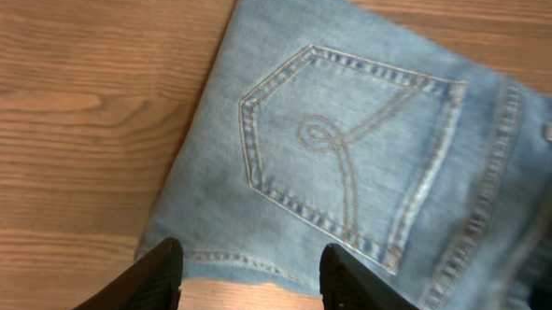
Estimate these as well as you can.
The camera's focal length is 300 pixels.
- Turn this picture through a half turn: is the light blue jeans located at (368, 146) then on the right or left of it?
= left
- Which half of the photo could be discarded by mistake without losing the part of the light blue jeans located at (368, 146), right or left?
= left
